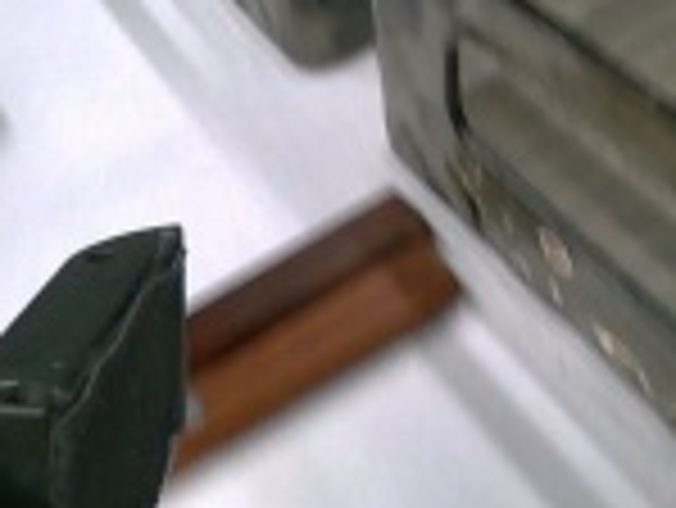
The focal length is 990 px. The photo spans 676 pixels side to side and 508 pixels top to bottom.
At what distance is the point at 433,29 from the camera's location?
0.19m

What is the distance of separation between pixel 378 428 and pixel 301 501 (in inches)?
0.83

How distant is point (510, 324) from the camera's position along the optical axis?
21.1 cm

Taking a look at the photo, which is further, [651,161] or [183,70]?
[183,70]

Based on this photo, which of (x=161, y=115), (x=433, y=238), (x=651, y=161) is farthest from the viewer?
(x=161, y=115)

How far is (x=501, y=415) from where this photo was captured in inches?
7.86

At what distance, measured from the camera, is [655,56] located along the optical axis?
254mm

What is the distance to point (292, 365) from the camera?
0.659 feet

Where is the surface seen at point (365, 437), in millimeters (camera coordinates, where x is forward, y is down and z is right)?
(201, 37, 6)

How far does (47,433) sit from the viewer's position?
6.8 centimetres

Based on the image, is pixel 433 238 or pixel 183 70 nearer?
pixel 433 238

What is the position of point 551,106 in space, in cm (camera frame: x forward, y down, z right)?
(16.7, -2.5, 3.7)

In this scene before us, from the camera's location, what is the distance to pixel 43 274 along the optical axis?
23.7 centimetres

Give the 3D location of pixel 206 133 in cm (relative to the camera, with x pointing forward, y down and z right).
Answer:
(25.9, -3.2, -3.4)

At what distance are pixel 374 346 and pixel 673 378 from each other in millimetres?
59

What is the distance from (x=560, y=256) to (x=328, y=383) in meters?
0.06

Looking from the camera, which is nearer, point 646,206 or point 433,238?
point 646,206

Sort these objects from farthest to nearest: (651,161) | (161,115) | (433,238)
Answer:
(161,115) > (433,238) > (651,161)

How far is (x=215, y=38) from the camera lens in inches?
11.09

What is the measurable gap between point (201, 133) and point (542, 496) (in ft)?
0.42

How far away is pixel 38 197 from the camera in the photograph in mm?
253

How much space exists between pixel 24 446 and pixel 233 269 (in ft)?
0.54

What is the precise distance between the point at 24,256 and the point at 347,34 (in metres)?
0.10
